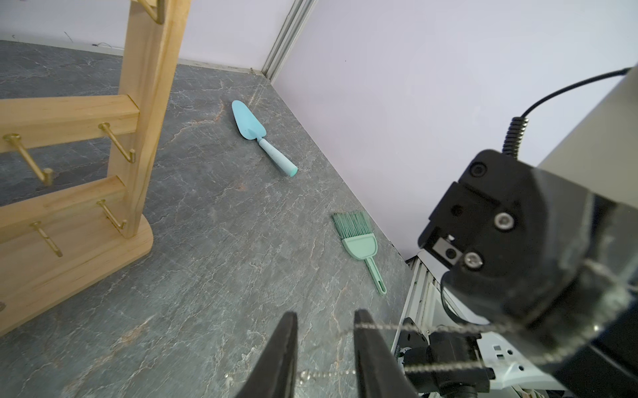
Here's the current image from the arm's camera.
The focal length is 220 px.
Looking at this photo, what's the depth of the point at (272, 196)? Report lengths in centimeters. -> ~45.0 cm.
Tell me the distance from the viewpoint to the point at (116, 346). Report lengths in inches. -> ~8.6 in.
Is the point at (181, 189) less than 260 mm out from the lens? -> Nope.
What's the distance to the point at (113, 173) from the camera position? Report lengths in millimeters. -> ~213 mm.
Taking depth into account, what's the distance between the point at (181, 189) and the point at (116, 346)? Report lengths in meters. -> ~0.192 m.
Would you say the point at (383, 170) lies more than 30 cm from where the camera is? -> Yep.
